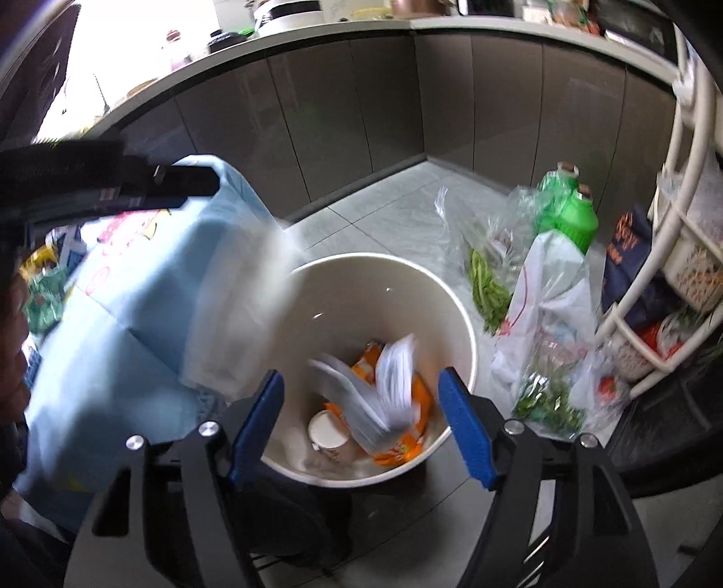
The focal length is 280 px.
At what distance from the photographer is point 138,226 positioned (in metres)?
0.204

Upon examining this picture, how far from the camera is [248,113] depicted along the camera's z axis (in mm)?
733

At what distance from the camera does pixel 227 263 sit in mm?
197

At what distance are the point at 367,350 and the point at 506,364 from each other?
0.441 m

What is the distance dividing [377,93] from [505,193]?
0.706 m

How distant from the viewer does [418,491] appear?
0.495 meters

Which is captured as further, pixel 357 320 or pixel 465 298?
pixel 465 298

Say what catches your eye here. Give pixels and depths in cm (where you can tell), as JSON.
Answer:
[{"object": "folded paper", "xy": [388, 384]}, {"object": "orange wrapper", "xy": [402, 447]}, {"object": "small cup", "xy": [327, 432], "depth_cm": 30.6}, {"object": "bin", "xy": [361, 272], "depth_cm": 26.4}]

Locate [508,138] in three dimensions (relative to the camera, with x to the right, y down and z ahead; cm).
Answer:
(57.8, -64.6, 85.5)

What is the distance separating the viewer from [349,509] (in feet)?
1.589

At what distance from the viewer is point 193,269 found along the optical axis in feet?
0.543

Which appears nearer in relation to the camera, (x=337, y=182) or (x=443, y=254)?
(x=443, y=254)

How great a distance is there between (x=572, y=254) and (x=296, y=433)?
24.98 inches

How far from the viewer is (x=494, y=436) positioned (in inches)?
2.70

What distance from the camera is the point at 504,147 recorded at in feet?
2.944

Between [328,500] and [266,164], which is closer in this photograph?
[328,500]

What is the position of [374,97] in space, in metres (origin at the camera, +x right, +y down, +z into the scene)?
(0.050, -0.861, 0.949)

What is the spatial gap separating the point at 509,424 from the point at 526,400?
1.912 feet
